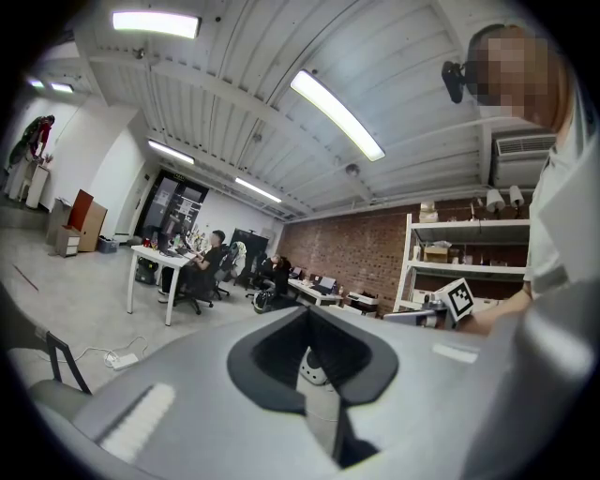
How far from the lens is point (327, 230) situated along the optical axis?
3.440 meters

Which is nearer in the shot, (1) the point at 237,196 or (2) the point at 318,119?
(2) the point at 318,119

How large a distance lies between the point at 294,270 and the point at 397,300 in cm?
272.2

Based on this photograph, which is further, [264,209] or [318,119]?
[264,209]

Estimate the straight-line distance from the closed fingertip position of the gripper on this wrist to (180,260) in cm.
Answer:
192.1

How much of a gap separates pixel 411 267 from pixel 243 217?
461.9 cm

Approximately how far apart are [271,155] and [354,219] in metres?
2.117

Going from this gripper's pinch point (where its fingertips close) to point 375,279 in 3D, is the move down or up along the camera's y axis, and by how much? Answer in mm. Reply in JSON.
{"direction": "down", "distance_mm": 637}

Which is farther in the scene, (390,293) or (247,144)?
(247,144)

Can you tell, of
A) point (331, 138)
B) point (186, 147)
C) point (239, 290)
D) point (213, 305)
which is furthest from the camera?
point (239, 290)

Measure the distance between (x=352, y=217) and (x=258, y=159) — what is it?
232.5cm

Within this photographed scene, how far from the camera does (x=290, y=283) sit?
273.8cm

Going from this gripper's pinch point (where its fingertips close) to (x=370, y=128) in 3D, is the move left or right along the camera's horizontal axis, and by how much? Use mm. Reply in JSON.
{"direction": "right", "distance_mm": 824}

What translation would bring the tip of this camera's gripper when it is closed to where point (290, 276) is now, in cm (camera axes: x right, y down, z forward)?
(-33.5, 92.6, 342.2)

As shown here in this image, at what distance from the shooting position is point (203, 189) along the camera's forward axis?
383.1cm

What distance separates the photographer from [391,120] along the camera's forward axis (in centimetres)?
116.1

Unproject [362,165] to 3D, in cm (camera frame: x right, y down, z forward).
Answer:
(96.0, -117.6, 203.9)

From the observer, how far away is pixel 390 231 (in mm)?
2192

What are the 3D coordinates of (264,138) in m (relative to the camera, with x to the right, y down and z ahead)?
(-0.625, -1.638, 1.991)

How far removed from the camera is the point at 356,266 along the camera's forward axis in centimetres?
248.2

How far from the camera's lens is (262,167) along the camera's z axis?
2813 millimetres

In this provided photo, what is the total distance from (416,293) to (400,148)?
1839 millimetres

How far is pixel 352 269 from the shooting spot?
2533 millimetres

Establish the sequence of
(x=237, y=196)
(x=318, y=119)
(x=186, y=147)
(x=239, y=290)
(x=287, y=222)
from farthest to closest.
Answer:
(x=287, y=222) → (x=237, y=196) → (x=239, y=290) → (x=186, y=147) → (x=318, y=119)

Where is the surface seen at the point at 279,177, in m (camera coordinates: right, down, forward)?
(-0.530, -1.389, 3.071)

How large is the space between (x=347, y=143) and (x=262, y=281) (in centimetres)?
308.4

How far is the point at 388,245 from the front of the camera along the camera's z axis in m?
2.142
